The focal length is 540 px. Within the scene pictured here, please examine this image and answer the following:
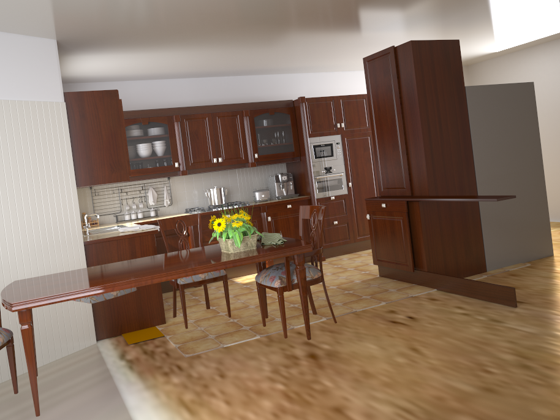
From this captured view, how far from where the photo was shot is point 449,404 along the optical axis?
2.66 metres

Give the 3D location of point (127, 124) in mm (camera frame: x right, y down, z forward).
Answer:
(-1665, -931, 5870)

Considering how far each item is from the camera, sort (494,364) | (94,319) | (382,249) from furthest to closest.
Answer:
(382,249) → (94,319) → (494,364)

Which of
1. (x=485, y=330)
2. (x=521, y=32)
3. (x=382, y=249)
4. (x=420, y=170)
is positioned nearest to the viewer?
(x=485, y=330)

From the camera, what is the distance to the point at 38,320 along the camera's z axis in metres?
4.02

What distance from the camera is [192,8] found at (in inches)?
152

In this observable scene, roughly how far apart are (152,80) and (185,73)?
0.44 metres

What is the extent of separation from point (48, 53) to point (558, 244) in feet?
17.9

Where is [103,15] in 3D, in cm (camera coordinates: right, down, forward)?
(-126, -138, 376)

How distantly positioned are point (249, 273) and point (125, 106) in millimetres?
2431

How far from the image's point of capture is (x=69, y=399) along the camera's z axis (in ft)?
10.9

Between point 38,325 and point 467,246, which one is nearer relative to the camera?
point 38,325

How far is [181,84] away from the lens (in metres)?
6.58

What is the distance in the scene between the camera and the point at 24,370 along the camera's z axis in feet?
12.8

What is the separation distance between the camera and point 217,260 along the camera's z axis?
296 cm

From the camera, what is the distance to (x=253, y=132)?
6500 millimetres

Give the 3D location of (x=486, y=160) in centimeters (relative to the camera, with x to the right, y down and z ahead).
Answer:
(196, -47, 512)

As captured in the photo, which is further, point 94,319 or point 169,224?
point 94,319

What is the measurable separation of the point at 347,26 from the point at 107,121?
2.35 metres

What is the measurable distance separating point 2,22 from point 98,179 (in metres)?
1.39

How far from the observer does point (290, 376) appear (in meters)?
3.24

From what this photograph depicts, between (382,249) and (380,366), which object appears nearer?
(380,366)

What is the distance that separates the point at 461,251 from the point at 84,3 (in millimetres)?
3739
